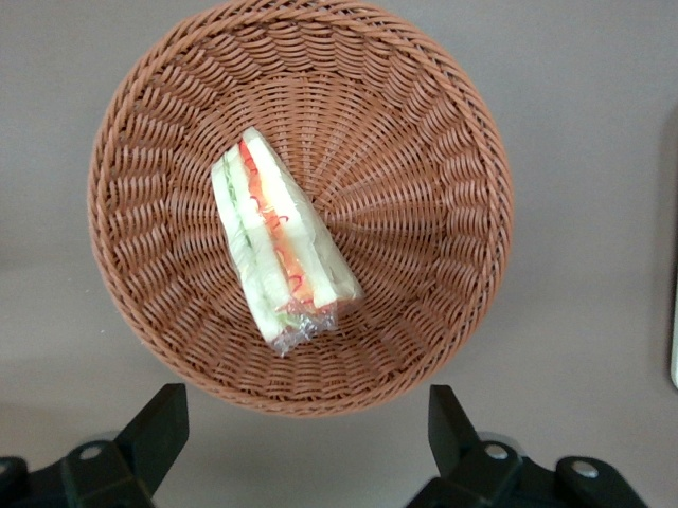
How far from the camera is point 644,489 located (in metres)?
0.388

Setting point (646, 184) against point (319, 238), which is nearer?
point (319, 238)

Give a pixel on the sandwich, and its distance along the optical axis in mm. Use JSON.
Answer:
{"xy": [278, 245], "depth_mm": 237}

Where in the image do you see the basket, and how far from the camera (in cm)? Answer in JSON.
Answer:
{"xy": [446, 138], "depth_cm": 28.6}

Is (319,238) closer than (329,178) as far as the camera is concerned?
Yes

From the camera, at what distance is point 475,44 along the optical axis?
301 mm

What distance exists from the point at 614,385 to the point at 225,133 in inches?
15.53

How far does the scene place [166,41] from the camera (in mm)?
253

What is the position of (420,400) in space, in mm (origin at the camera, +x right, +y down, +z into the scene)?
(71, 128, 372)

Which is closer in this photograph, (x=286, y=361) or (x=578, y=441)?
(x=286, y=361)

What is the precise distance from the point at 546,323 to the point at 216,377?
277 millimetres

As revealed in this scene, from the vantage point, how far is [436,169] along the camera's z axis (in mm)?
312

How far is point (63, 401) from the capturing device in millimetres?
382

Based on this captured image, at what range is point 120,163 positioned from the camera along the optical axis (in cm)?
28.2

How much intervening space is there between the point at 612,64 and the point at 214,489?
0.503 meters

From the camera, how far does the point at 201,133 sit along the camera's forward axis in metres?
0.309

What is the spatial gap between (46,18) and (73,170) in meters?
0.110

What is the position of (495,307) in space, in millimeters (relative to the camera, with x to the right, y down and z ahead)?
(130, 41, 349)

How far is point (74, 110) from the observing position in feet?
1.048
